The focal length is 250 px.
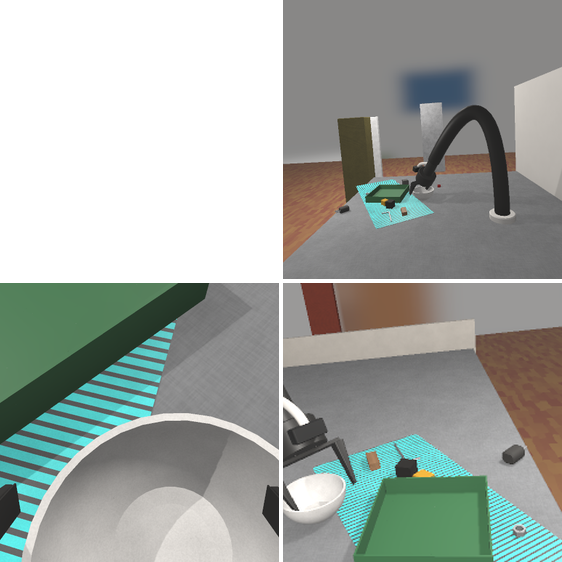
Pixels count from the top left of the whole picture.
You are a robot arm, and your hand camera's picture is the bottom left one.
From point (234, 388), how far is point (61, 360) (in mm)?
98

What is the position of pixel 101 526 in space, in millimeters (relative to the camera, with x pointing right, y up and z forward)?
(-17, -47, 113)

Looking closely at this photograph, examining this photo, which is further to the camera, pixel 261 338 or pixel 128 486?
pixel 261 338

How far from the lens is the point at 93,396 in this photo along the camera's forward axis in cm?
14.6

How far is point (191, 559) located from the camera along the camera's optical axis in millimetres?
113

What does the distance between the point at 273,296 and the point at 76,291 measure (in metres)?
0.134

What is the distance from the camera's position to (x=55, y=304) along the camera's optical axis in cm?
16.6

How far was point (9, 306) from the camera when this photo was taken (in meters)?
0.166

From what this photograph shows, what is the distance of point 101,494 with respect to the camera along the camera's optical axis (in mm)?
111

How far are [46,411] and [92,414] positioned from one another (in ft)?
0.089

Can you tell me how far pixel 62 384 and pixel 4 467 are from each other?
5.4 centimetres

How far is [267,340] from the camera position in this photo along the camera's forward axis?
0.156m

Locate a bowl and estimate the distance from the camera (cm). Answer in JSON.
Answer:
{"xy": [168, 496], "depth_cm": 12.2}

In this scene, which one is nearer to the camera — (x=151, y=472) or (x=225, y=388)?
(x=151, y=472)

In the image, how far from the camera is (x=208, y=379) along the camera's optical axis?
14.8cm

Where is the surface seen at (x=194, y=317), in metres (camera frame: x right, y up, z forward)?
(0.036, 0.069, 0.164)

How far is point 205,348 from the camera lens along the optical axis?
0.156 meters
